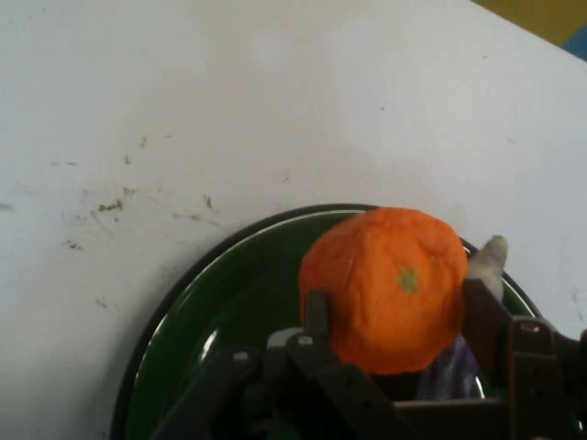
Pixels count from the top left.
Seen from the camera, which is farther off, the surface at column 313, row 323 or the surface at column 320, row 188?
the surface at column 320, row 188
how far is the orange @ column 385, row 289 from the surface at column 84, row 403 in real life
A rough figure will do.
16 centimeters
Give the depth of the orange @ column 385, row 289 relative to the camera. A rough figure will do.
17 centimeters
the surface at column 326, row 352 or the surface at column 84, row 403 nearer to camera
the surface at column 326, row 352
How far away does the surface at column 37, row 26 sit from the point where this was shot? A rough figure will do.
31 centimeters
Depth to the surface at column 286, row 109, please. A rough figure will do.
33 centimeters
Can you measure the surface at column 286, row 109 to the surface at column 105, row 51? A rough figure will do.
11 centimeters
